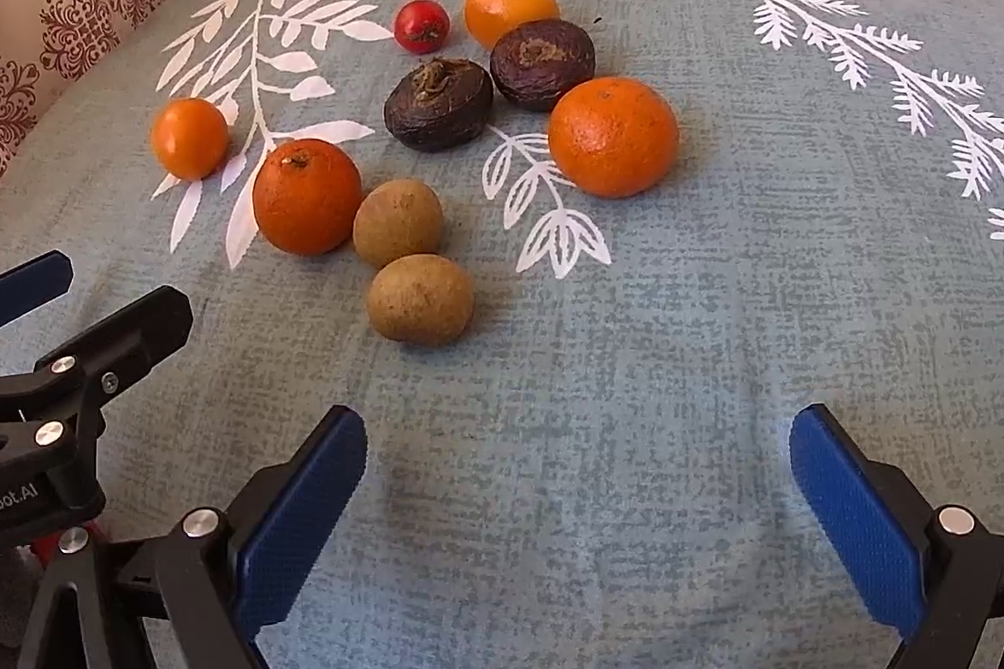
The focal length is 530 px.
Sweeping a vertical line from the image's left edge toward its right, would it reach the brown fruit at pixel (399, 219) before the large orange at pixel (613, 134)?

yes

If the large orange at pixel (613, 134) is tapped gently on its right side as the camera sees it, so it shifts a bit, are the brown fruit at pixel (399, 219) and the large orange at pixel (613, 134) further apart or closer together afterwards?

closer together

